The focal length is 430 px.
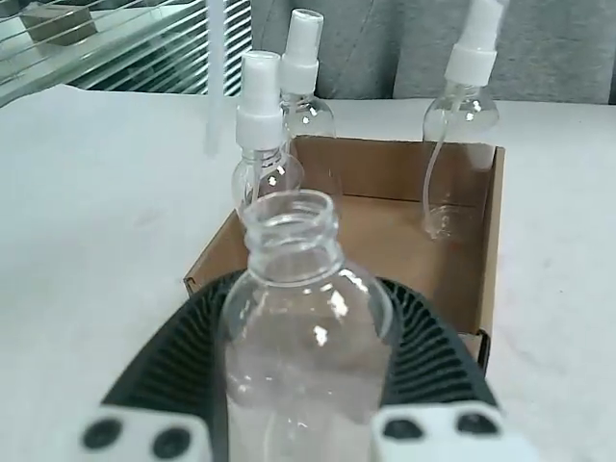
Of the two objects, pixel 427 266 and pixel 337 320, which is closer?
pixel 337 320

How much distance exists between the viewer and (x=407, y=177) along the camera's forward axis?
0.35m

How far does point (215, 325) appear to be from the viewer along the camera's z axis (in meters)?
0.11

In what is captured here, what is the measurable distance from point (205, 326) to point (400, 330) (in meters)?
0.05

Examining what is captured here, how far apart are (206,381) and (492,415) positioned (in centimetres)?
5.8

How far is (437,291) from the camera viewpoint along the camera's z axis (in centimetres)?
29.4

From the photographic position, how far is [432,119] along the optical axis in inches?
10.74

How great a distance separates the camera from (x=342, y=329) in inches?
4.31

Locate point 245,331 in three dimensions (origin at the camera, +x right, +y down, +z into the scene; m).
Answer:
(-0.018, 0.026, 0.111)

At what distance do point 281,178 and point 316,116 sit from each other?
7.2cm

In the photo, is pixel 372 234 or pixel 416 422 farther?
pixel 372 234

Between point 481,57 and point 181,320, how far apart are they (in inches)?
8.50

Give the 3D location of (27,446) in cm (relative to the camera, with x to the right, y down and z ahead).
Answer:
(-16.5, 12.2, 24.5)

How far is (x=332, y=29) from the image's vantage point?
52.5 centimetres

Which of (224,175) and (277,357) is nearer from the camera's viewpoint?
(277,357)

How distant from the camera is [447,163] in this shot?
287mm

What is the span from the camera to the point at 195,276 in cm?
25.2
